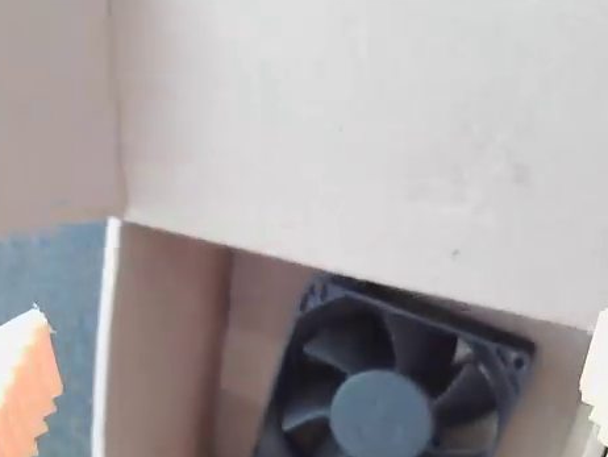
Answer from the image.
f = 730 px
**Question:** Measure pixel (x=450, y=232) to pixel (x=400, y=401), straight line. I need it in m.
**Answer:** ~0.10 m

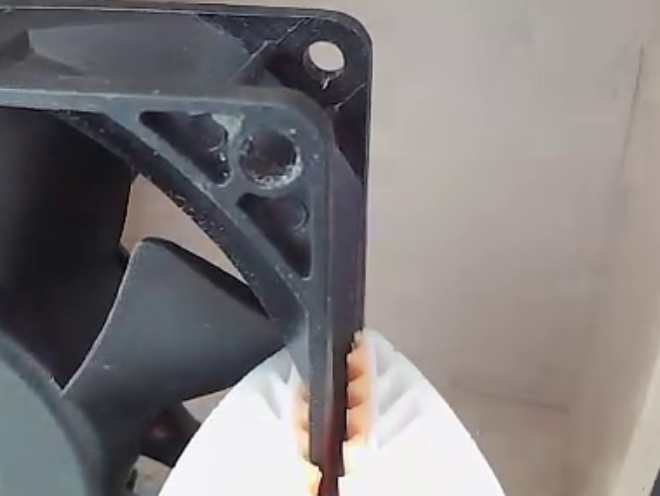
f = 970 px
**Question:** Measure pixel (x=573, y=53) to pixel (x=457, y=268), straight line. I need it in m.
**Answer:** ~0.06 m

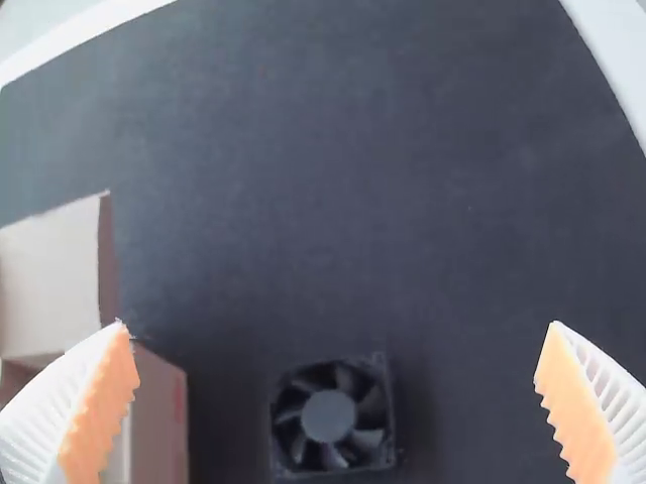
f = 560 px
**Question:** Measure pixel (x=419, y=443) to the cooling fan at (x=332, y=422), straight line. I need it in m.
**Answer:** ~0.07 m

